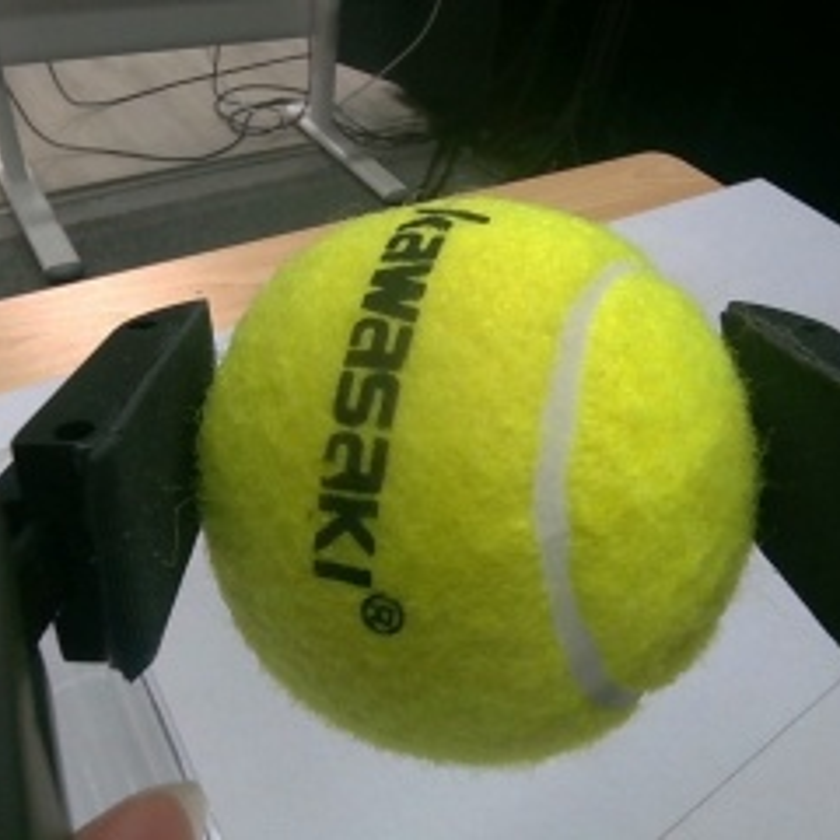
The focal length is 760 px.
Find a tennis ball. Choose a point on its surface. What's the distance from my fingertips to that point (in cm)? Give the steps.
Where the fingertips would meet: pixel (449, 387), depth ≈ 10.8 cm
Tennis ball: pixel (481, 446), depth ≈ 7.6 cm
Forward = object depth − fingertip depth = 7.6 − 10.8 = -3.2 cm
Right of the fingertips ≈ 0.2 cm
Down from the fingertips ≈ 0.7 cm
Distance = √(forward² + right² + down²) = √((-3.2)² + 0.2² + 0.7²) = 3.3 cm
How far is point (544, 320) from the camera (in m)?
0.080
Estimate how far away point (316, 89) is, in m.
1.922
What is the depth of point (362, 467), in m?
0.078
